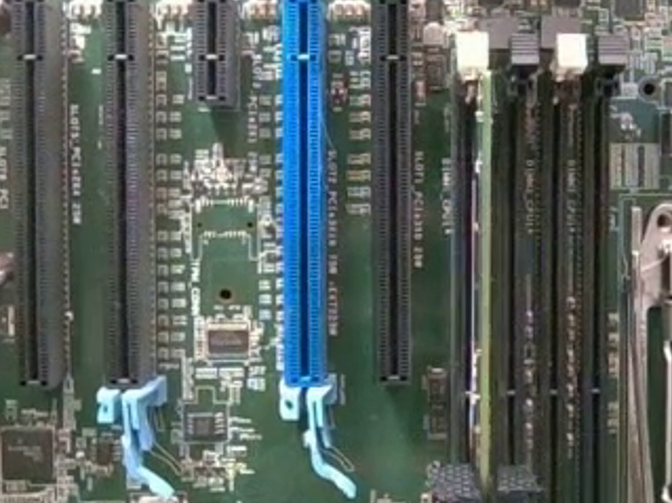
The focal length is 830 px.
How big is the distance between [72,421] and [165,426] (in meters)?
0.022

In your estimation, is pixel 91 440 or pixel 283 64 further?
pixel 91 440

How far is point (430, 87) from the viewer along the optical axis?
0.645ft

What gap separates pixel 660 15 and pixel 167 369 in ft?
0.483

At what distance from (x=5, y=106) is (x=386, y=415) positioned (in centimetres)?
11.7

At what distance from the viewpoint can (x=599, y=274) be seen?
196 millimetres

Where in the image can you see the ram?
[485,278]

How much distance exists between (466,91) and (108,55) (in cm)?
8.2

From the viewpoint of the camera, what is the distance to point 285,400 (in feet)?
0.646

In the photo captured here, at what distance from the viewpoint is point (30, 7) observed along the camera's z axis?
19.2 centimetres

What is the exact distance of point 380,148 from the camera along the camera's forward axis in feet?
0.640

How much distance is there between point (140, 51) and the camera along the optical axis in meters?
0.194

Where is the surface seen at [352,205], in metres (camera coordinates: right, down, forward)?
(0.004, -0.011, 0.201)

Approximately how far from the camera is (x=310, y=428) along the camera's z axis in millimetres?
195

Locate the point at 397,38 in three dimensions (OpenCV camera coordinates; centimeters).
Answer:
(1.4, -4.9, 19.0)

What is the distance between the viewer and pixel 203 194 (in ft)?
0.668
